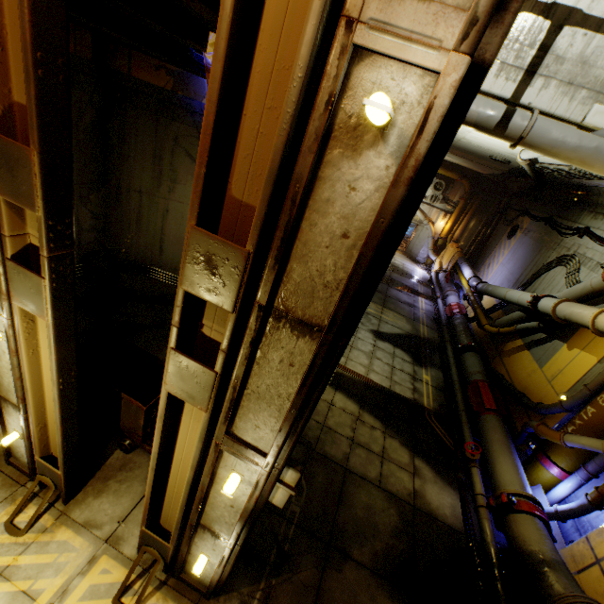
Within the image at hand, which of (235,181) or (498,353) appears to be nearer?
(235,181)

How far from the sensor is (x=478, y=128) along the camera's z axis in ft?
18.1

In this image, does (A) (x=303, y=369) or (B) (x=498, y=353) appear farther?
(B) (x=498, y=353)

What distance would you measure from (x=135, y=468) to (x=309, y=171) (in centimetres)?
565

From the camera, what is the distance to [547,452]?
23.4 ft

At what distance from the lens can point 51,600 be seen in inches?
141

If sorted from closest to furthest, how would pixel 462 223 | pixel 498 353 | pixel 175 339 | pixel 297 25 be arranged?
pixel 297 25
pixel 175 339
pixel 498 353
pixel 462 223

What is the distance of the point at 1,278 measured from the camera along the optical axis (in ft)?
9.34

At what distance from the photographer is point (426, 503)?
6.27m

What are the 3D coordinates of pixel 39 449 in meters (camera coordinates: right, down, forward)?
(-3.47, 1.95, 3.99)

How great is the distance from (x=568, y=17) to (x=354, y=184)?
6.69m

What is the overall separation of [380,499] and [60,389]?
5.82m

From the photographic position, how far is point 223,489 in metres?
2.74

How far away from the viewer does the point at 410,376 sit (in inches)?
395

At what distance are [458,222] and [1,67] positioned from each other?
23789 mm

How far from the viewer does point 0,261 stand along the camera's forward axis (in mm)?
2768

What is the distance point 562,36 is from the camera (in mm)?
5074

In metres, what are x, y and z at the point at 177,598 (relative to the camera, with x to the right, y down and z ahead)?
(-1.62, 3.86, 3.93)

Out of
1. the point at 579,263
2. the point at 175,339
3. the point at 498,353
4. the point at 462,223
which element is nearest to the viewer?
the point at 175,339

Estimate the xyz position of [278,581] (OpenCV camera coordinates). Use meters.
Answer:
(-0.34, 4.09, 4.41)

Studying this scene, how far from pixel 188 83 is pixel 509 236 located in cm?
1638

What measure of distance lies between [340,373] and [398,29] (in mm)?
8365

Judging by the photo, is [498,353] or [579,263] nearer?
[579,263]
